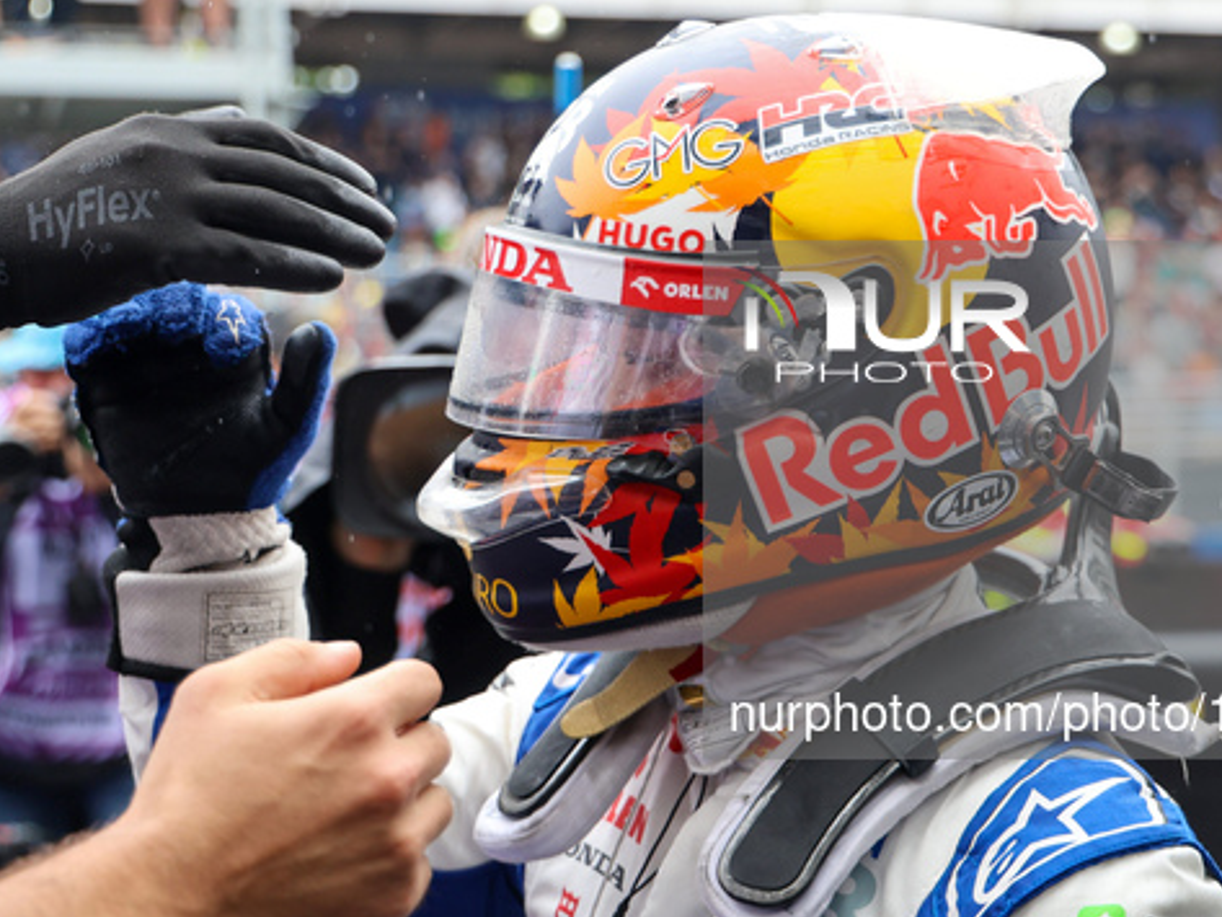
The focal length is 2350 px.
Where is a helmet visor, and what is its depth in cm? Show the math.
Position in the image: (613, 342)
Edges: (461, 344), (791, 331)
Apparent span = sqrt((791 - 461)**2 + (344 - 331)**2) = 330 px
Real span ~ 14.4 cm
Distance = focal length * real span / apparent span = 2350 * 14.4 / 330 = 102.5 cm
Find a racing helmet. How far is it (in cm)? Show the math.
Position in the image: (776, 331)
Edges: (476, 590), (1096, 63)
Apparent span = sqrt((1096 - 476)**2 + (590 - 63)**2) = 814 px
Real span ~ 35.3 cm
Distance = focal length * real span / apparent span = 2350 * 35.3 / 814 = 101.9 cm
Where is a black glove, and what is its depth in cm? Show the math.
Position in the image: (197, 401)
Edges: (68, 368), (316, 430)
Apparent span = sqrt((316 - 68)**2 + (430 - 368)**2) = 256 px
Real span ~ 12.8 cm
Distance = focal length * real span / apparent span = 2350 * 12.8 / 256 = 117.5 cm
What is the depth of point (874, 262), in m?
1.010
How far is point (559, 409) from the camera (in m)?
1.028
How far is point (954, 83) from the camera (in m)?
1.032
